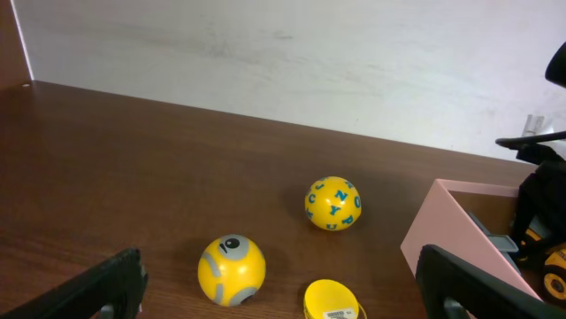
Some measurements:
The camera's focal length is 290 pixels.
Suppose the yellow ball located at [233, 260] stays put and the lettered ball located at [332, 202] is blown away from it. Would the lettered ball located at [332, 202] drift to the right in the photo?
yes

To switch this shot from landscape to portrait, suppose you rotate it a quarter turn to the right, clockwise. Would the yellow ball located at [233, 260] then sit below or above the lettered ball located at [332, 202]?
above

Scanning this photo from bottom to top, which do you reach first, the lettered ball located at [332, 202] or the yellow ball located at [233, 260]?
the yellow ball

